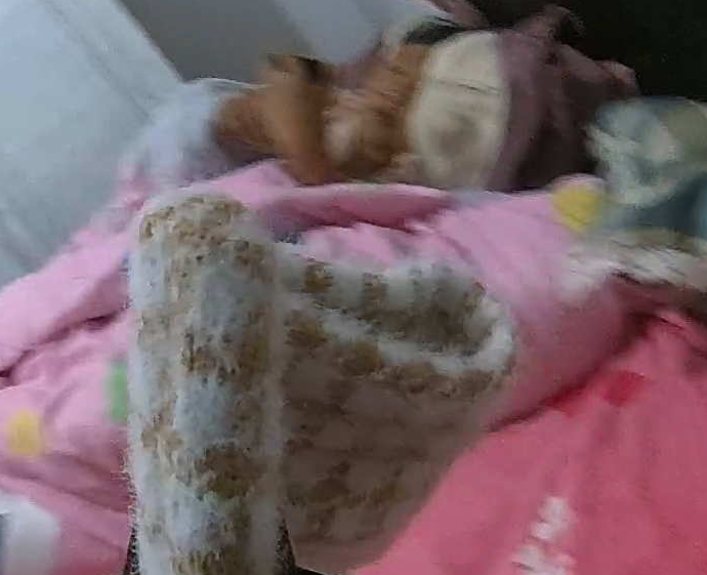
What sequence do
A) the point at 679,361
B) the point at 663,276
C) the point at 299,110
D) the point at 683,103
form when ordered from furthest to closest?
the point at 299,110
the point at 683,103
the point at 679,361
the point at 663,276

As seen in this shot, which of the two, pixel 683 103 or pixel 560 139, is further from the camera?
pixel 560 139

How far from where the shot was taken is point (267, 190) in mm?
636

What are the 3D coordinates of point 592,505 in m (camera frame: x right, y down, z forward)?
(0.184, 0.151, 0.425)

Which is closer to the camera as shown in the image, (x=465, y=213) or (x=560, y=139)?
(x=465, y=213)

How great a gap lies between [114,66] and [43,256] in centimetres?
72.5

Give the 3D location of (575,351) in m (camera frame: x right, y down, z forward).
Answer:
(0.194, 0.048, 0.523)

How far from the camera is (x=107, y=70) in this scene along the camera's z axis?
6.166 ft

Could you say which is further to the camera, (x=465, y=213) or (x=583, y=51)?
(x=583, y=51)

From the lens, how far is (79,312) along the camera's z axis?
64.2 cm

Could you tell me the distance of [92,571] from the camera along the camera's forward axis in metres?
0.553

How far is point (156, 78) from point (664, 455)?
1.905 metres

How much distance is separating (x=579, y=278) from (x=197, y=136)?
0.630 m

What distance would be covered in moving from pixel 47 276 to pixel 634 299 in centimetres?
67.3

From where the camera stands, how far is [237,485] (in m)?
0.081

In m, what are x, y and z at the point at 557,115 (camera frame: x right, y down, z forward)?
(0.259, -0.214, 0.735)

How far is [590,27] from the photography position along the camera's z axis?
83.2 centimetres

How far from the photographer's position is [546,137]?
74.0 cm

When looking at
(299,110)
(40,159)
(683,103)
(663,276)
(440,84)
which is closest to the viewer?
(663,276)

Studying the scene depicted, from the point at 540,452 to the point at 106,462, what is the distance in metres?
0.396

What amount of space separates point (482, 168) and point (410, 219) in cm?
20.7

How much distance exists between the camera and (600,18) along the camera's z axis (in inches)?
31.75

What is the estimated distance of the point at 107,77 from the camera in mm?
1886
